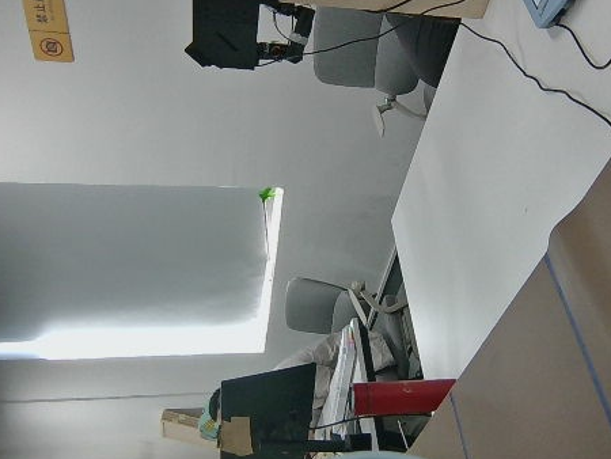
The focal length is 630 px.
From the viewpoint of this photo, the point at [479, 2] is 113.9 centimeters away.
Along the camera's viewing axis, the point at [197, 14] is 114.3 centimeters out.
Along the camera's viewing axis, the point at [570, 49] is 87.7 centimeters out.
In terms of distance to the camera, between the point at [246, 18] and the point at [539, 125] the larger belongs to the point at [246, 18].
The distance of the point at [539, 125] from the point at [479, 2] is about 31.5 centimeters.
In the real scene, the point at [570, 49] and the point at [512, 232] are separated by 32.3 centimeters, point to point.
